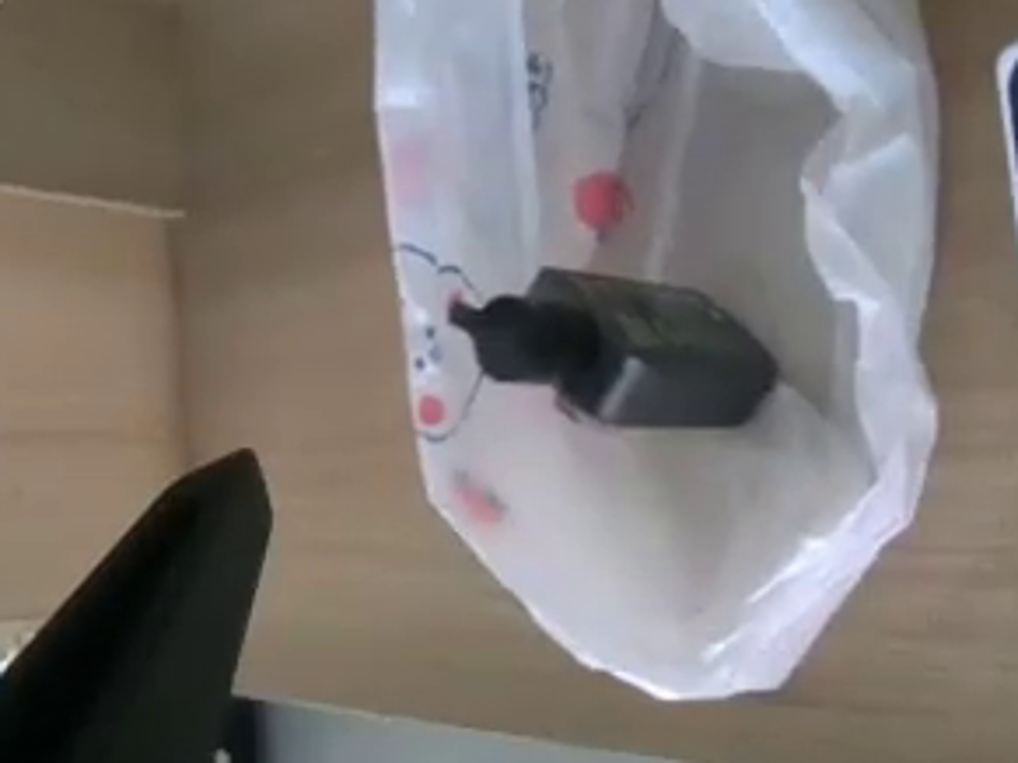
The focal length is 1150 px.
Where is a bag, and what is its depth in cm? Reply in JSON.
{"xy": [711, 547], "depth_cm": 46.5}
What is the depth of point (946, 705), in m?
0.43
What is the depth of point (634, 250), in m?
0.53
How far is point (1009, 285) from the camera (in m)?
0.41
